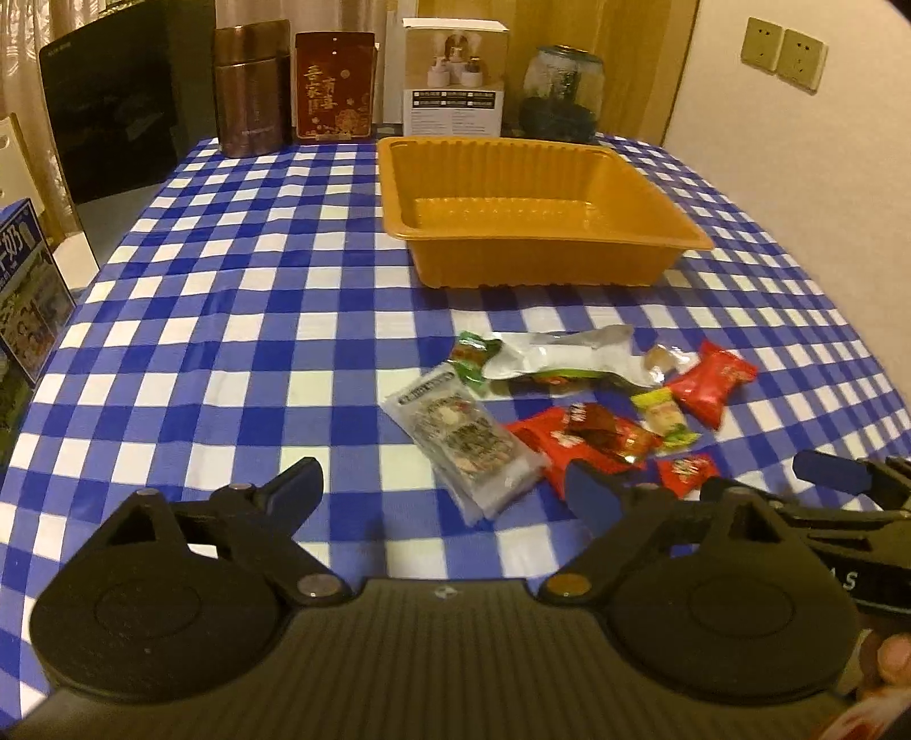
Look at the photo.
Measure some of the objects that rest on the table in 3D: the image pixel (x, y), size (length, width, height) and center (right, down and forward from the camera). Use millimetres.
white snack packet: [484, 467]; [84, 46, 19]; [2, 39, 224] mm

